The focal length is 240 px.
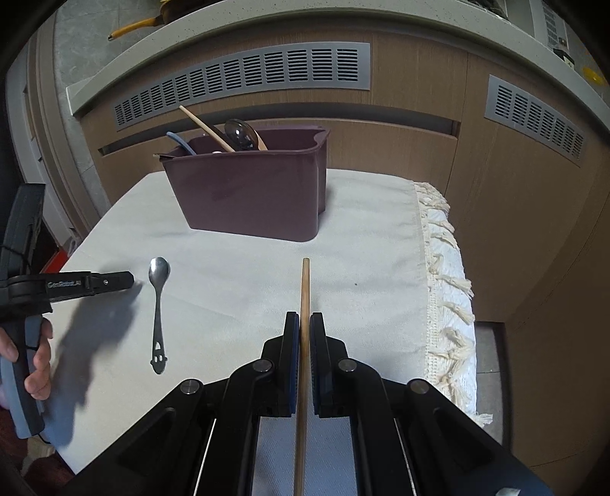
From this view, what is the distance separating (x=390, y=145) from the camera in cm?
32.9

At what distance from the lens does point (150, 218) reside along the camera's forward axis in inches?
12.61

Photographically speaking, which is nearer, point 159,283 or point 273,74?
point 159,283

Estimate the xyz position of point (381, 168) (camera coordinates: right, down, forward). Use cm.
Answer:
(13.2, -15.3, 36.1)

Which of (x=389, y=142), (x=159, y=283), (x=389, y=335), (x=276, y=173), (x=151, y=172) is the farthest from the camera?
(x=151, y=172)

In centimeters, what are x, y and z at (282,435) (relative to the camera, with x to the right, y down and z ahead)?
(-1.4, 11.8, 12.4)

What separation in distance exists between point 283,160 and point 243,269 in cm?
11.3

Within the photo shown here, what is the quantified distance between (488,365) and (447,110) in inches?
30.92

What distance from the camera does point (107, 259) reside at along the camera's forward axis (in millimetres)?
259

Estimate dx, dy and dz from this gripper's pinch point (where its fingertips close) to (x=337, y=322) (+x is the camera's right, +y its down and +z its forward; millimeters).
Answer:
(26, 15, 54)

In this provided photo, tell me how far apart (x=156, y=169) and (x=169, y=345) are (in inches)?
18.72

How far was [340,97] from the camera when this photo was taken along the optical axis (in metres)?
0.293

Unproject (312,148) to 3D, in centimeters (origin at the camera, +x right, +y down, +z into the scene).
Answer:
(0.7, -9.2, 18.2)

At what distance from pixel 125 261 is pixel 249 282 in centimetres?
19.6

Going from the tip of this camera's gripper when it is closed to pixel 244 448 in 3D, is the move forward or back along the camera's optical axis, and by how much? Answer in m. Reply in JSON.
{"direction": "back", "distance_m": 0.085}

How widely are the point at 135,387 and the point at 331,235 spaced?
0.833 feet

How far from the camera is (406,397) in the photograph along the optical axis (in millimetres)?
62

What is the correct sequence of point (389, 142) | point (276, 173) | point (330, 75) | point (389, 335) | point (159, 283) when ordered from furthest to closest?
point (389, 142), point (330, 75), point (159, 283), point (276, 173), point (389, 335)

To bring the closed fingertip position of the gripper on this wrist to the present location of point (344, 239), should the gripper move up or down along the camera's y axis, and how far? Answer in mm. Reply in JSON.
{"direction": "up", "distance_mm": 58}

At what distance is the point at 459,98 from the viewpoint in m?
0.235

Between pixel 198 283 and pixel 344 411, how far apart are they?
199 mm

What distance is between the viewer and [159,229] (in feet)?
0.972

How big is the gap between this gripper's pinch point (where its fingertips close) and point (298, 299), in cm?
7.4

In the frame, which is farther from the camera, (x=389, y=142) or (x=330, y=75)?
(x=389, y=142)

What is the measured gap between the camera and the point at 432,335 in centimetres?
16.2

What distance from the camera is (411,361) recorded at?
5.95 inches

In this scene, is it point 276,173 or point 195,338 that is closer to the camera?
point 195,338
